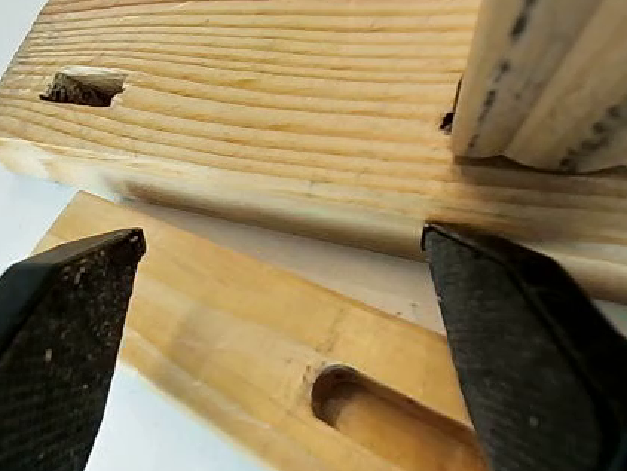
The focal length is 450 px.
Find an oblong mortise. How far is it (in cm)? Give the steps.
Location: (398, 421)
Endpoints: (388, 460), (420, 403)
Size in pixels = sqrt((420 - 388)^2 + (460 - 403)^2) = 65 px
True size: about 1.3 cm
Distance from the camera = focal length * true size / size in pixels = 450 * 1.3 / 65 = 9.0 cm
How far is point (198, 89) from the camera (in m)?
0.132
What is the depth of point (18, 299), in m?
0.064
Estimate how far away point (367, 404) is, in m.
0.096
